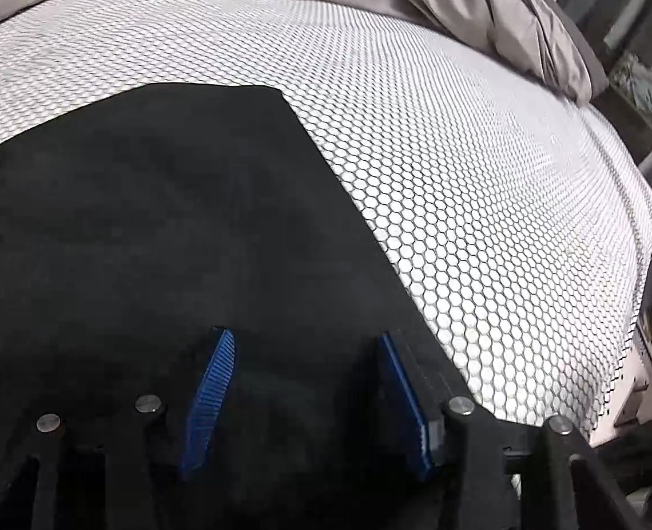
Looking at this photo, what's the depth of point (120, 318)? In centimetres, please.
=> 12.6 cm
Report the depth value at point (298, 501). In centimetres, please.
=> 10.7 cm
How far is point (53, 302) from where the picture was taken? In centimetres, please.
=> 11.8 cm
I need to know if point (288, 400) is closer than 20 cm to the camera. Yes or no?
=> yes
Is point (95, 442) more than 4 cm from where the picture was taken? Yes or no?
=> yes
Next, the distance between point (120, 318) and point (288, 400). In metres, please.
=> 0.075 m
